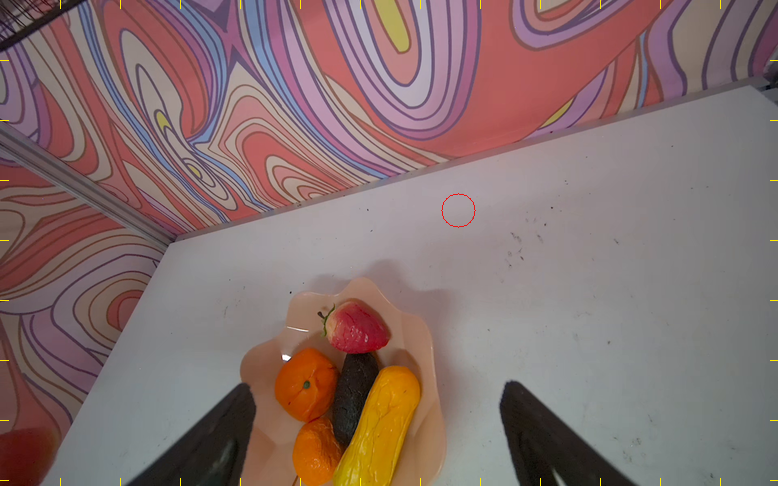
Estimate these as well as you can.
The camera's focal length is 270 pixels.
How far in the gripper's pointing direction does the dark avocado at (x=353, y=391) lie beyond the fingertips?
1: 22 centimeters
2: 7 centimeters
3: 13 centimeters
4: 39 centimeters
3

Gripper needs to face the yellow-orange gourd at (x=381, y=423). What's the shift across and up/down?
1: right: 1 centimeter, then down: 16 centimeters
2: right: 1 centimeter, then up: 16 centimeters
1

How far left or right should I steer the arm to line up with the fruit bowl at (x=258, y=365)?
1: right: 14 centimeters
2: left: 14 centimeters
2

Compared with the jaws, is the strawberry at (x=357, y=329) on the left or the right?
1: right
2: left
2

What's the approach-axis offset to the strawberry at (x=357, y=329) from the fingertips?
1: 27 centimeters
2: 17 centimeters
2

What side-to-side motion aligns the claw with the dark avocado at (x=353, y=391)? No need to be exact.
left: 2 centimeters

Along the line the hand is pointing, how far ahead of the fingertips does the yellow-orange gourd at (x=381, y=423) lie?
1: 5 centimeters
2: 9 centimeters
2

